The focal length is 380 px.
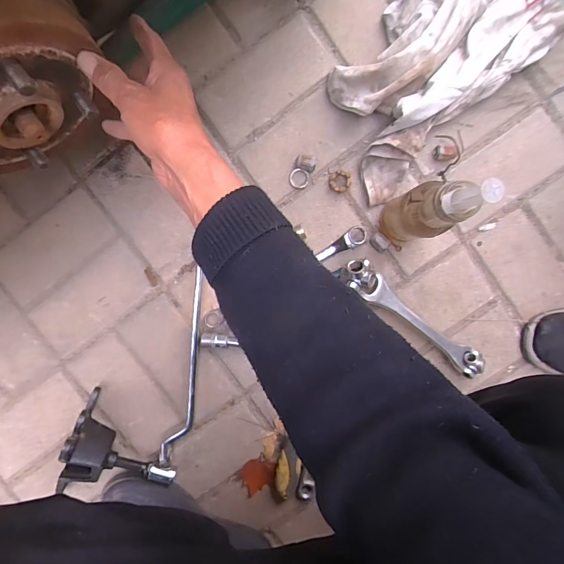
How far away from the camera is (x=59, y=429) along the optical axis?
0.576m

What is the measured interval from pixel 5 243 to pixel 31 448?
318mm

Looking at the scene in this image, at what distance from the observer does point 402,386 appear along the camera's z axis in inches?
8.42

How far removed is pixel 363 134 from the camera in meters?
0.529

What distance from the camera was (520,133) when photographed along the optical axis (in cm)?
53.3

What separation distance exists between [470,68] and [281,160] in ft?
0.888

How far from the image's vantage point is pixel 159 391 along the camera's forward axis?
574mm

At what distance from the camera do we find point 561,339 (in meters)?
0.551

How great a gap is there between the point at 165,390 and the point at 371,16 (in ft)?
2.014

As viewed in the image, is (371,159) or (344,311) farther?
(371,159)

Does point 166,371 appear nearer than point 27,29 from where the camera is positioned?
No

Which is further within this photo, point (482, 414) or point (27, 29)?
point (27, 29)

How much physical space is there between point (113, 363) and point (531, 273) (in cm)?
63.0

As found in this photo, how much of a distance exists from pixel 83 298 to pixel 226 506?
1.290 ft

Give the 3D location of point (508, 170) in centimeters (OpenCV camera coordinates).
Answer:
(32.1, -15.8, 53.1)

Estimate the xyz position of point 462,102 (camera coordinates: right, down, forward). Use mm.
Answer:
(239, -237, 496)

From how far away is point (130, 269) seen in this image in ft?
1.803

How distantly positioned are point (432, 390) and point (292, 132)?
42.8 cm

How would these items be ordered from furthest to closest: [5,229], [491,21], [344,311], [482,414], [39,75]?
1. [5,229]
2. [491,21]
3. [39,75]
4. [344,311]
5. [482,414]

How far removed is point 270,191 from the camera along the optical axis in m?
0.543

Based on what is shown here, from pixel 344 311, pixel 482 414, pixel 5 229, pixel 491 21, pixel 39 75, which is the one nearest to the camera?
pixel 482 414

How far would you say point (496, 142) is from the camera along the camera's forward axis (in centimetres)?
52.9

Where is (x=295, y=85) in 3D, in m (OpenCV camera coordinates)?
(0.019, -0.275, 0.525)
